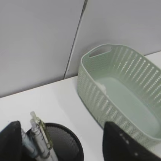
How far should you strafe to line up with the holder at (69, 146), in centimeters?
right: 1.3

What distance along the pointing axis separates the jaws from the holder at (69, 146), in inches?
4.7

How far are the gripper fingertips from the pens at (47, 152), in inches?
5.6

